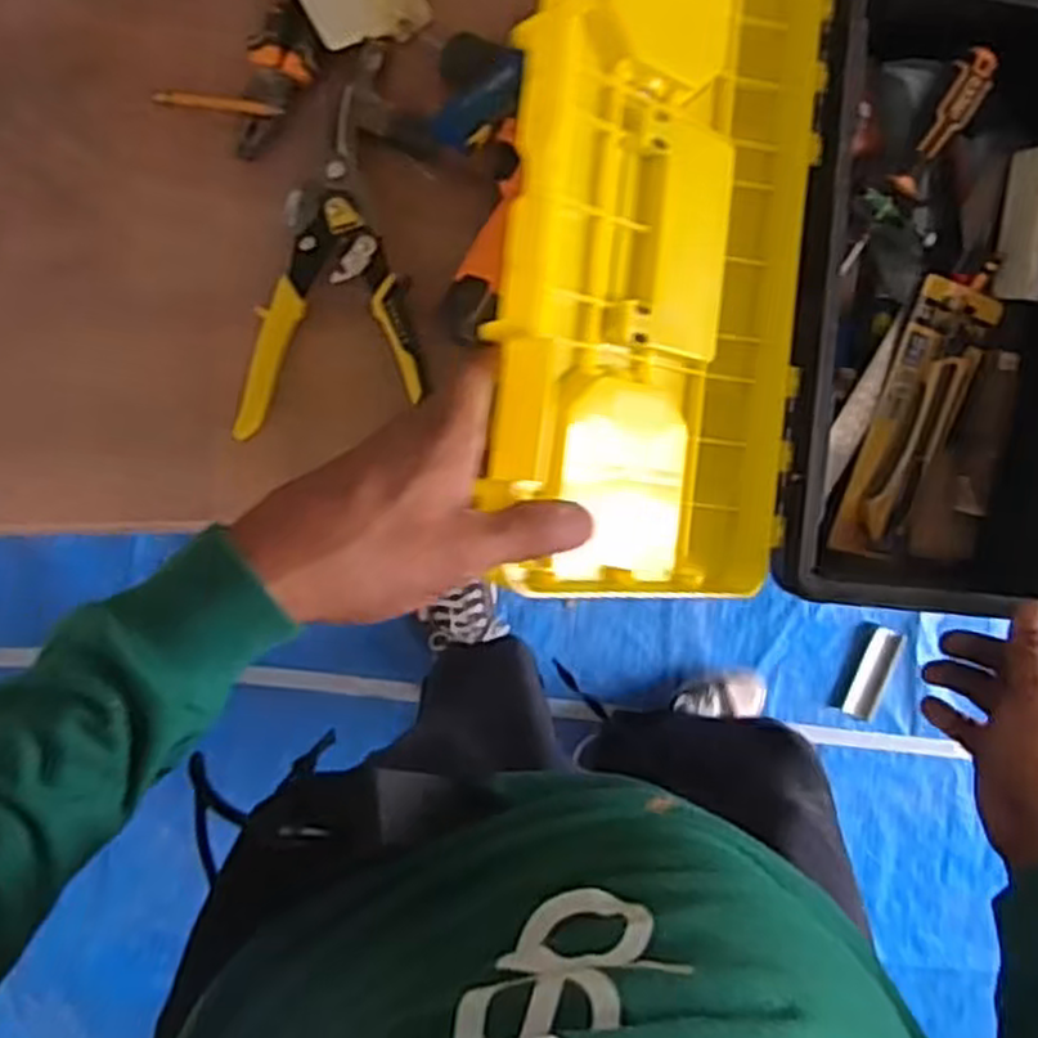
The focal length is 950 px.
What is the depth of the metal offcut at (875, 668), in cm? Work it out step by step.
Edges: (890, 629), (852, 720)
Physical size ≈ 15.3 cm
Size in pixels = √((890 − 852)² + (720 − 629)²) = 99 px
Depth = focal length × physical size ÷ size in pixels = 950 × 15.3 ÷ 99 = 146.8 cm
